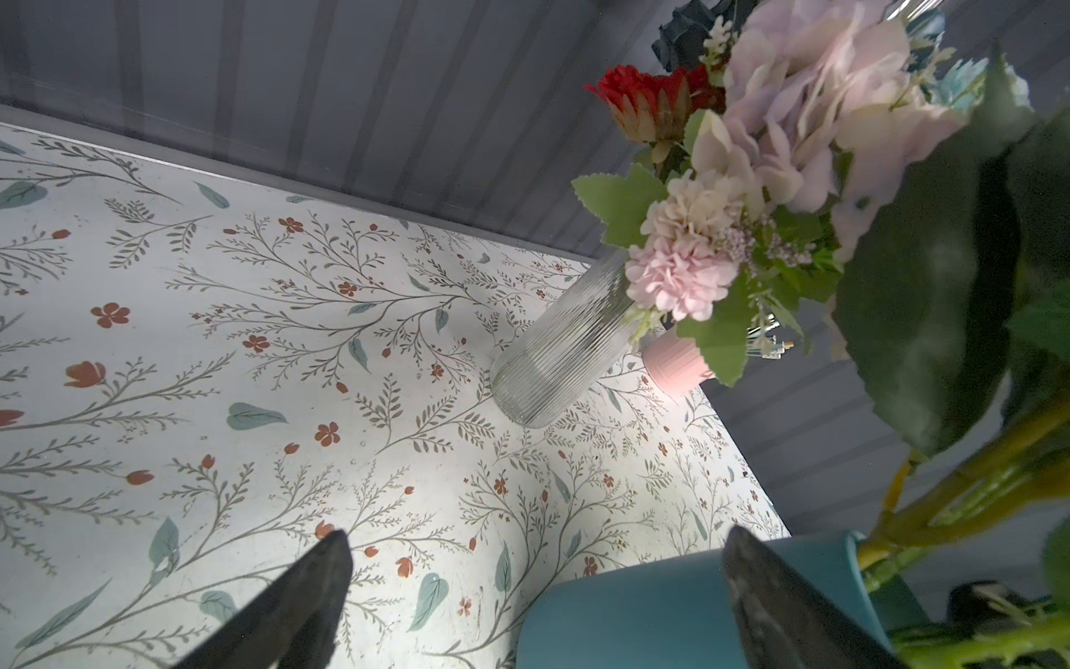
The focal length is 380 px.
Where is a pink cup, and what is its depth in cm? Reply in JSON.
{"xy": [677, 370], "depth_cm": 55.1}
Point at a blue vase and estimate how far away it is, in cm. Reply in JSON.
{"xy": [644, 616], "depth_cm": 19.8}
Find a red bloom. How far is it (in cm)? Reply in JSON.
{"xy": [652, 103], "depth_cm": 21.0}
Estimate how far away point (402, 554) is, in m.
0.25
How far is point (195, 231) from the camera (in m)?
0.29
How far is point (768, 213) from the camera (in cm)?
15.0
